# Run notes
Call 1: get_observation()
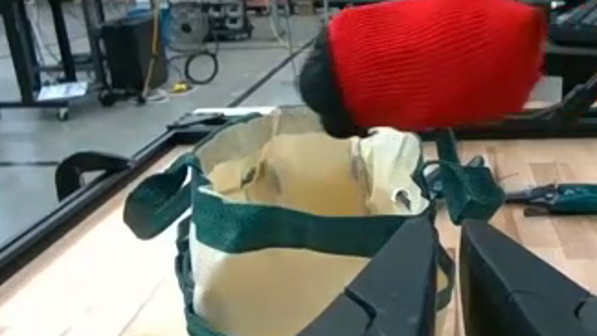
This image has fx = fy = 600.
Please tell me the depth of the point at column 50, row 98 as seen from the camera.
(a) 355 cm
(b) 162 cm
a
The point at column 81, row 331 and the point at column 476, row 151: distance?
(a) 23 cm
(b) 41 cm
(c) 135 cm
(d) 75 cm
b
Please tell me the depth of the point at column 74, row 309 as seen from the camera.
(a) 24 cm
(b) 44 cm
b
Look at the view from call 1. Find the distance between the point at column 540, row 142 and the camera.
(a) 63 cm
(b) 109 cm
a
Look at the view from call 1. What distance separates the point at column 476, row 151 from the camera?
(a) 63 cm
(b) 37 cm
a
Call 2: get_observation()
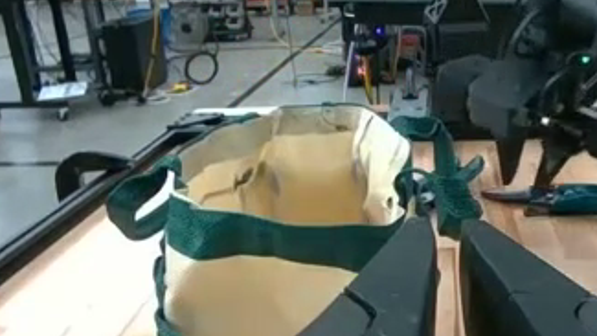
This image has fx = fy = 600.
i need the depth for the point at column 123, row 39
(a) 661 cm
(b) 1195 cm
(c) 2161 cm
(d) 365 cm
d
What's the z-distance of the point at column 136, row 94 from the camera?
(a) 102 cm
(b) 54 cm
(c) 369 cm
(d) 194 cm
c
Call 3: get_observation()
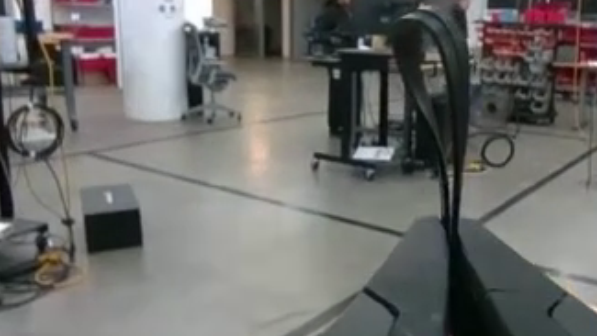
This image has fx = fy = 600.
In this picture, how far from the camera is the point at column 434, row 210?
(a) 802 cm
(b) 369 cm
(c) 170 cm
b
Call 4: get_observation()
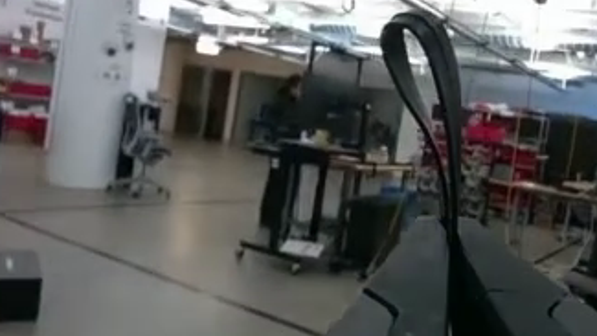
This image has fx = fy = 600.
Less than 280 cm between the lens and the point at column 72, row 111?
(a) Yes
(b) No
b
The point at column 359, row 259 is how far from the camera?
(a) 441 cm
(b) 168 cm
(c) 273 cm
a
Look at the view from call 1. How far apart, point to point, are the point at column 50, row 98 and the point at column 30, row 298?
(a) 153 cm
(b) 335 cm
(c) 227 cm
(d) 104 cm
b
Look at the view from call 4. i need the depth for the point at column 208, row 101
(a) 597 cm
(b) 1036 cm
a
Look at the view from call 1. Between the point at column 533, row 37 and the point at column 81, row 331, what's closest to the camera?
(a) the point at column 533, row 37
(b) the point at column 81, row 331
a
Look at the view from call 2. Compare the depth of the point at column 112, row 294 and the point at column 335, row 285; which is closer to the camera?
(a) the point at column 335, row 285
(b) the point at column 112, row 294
a
